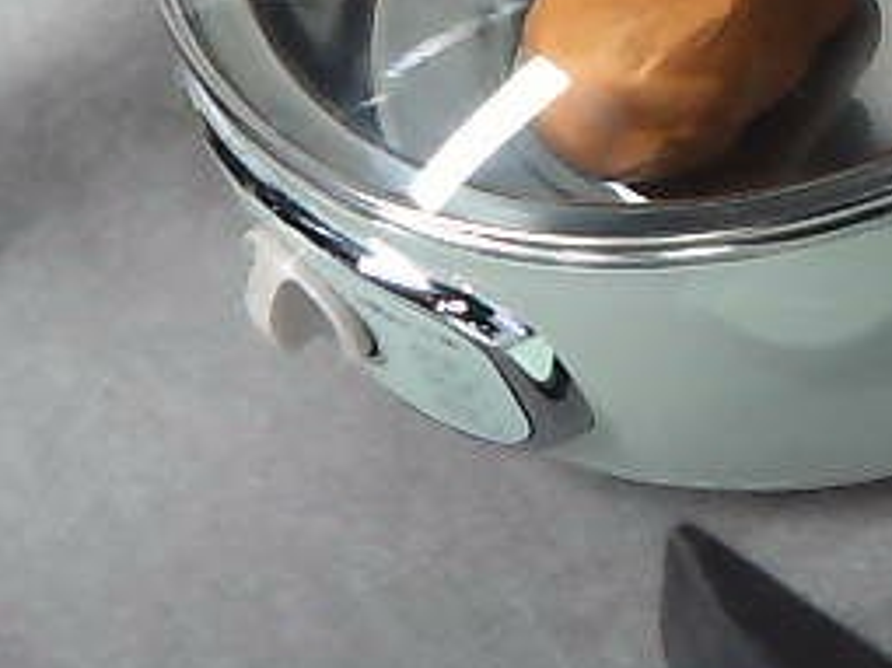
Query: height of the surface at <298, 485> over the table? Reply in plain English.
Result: Its height is 0.0cm.
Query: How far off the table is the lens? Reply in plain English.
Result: It's 37.7cm up.
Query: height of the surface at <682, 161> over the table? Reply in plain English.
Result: Its height is 6.5cm.
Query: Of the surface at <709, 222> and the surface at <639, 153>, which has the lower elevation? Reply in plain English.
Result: It's the surface at <639, 153>.
